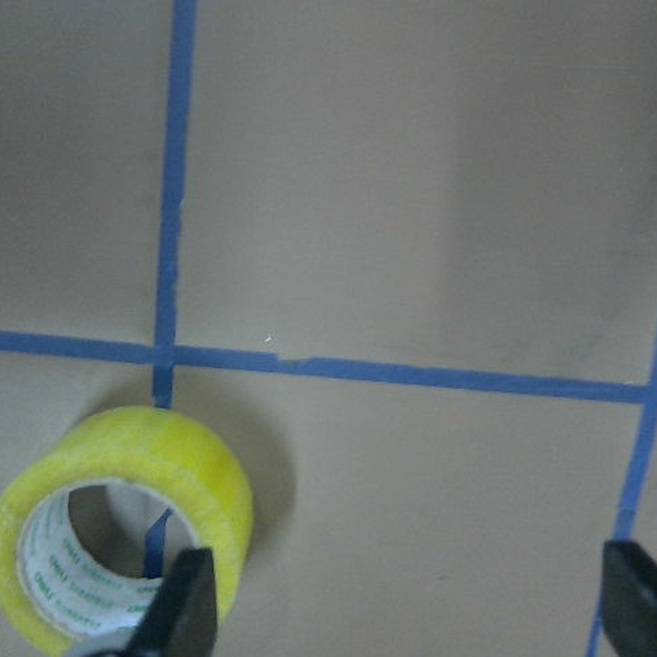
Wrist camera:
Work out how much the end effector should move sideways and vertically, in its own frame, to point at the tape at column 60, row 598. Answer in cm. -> It's 15.0cm left and 8.0cm down in the gripper's frame.
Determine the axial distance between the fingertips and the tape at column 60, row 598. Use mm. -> 124mm ahead.
